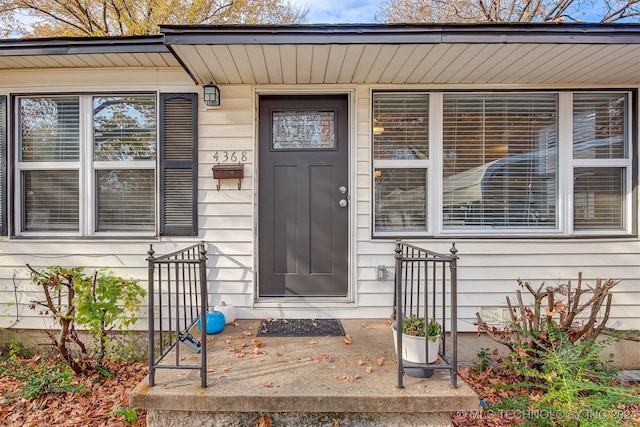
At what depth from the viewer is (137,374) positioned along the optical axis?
2.71 meters

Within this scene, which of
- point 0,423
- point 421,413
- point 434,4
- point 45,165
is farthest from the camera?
point 434,4

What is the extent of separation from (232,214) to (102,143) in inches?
55.8

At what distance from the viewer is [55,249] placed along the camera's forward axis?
2.91 m

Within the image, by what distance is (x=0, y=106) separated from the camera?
2.98 m

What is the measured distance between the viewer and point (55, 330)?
2959mm

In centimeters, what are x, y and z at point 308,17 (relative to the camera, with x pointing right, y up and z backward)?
(-26, 441, -708)

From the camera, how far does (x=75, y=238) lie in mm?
2922

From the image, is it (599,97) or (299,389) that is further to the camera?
(599,97)

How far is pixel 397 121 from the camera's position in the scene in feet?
9.86

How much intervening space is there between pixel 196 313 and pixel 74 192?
1.64 m

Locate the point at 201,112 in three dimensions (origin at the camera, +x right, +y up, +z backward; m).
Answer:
(-1.10, 0.94, -2.94)

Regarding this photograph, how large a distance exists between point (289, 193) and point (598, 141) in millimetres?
2974

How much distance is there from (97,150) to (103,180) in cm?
29

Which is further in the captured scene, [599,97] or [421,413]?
[599,97]

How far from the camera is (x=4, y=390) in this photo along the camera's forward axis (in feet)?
8.25

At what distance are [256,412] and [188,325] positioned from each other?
1.18 metres

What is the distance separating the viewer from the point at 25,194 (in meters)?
3.00

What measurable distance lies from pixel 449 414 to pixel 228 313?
185 centimetres

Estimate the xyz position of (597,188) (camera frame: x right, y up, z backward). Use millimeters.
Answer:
(2637, 238, -2994)

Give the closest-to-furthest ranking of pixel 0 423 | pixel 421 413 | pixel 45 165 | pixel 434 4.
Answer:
pixel 421 413, pixel 0 423, pixel 45 165, pixel 434 4

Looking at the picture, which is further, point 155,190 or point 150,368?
point 155,190

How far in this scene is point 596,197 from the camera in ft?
9.81
